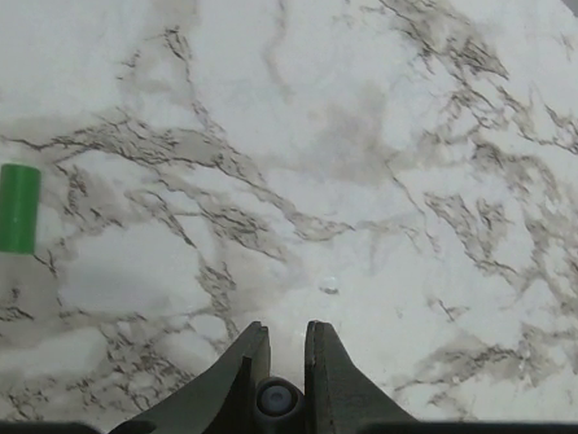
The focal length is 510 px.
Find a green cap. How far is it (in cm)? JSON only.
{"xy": [16, 219], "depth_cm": 17.2}
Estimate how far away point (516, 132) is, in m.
0.313
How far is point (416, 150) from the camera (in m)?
0.273
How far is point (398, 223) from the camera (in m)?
0.270
